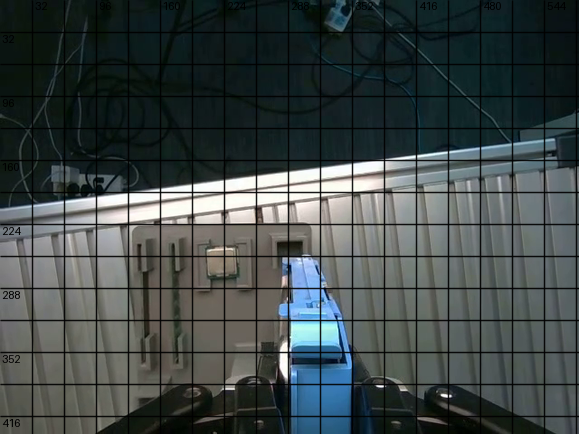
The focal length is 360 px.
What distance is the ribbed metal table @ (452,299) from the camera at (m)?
0.443 meters
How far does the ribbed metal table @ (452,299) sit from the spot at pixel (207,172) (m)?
0.989 meters
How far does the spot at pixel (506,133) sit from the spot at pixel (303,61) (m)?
0.803 meters
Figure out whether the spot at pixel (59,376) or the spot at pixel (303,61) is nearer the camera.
the spot at pixel (59,376)
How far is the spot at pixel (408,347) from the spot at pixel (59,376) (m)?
0.421 meters
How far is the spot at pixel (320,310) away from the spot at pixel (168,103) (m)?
1.270 meters
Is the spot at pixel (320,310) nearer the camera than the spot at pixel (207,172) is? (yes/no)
yes
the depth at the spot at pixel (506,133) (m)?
1.331 meters
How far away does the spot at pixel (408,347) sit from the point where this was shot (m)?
0.441 meters
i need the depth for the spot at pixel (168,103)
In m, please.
1.245 meters
